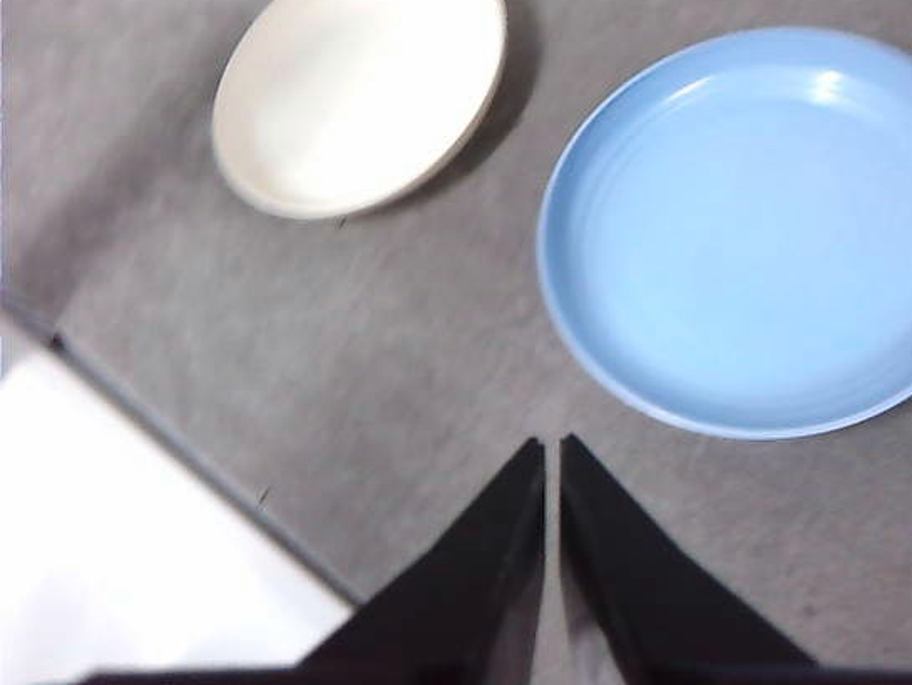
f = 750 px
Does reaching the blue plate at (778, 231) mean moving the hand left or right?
right
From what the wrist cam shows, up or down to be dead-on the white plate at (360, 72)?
up
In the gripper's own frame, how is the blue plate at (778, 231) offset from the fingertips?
right 10.7 cm, down 3.4 cm and forward 23.1 cm
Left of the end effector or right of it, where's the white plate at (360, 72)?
left
